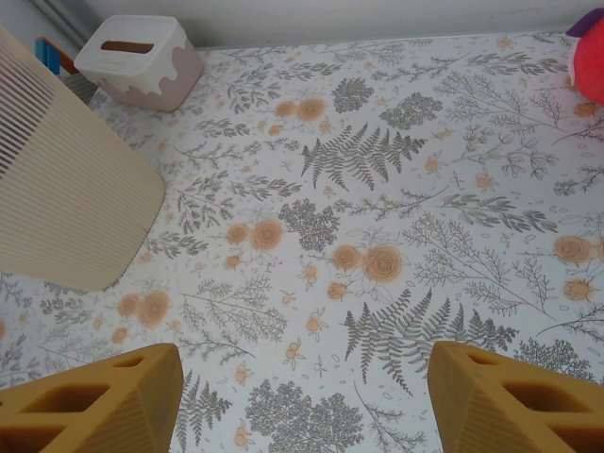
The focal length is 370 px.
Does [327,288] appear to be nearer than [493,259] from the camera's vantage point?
No

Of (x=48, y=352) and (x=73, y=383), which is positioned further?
(x=48, y=352)

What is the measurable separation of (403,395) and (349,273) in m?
0.130

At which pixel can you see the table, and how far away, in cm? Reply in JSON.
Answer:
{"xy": [359, 160], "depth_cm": 46.2}

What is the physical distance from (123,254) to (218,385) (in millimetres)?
224

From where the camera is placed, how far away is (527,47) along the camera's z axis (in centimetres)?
45.0

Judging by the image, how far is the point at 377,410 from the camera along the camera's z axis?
34.1 centimetres

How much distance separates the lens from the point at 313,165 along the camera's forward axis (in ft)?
1.580

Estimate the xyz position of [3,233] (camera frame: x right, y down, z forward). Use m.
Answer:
(-0.292, 0.008, 0.359)

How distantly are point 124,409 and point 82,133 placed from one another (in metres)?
0.408

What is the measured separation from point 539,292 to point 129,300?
47.2 centimetres

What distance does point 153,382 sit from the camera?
7.8 cm

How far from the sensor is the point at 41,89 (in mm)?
339

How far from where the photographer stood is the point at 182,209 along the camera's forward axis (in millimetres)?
525

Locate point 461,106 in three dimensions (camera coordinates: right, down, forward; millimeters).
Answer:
(191, -144, 447)

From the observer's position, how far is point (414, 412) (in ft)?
1.084

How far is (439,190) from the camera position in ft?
1.348

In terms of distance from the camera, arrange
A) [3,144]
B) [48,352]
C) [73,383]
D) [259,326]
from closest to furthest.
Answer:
[73,383] → [3,144] → [259,326] → [48,352]
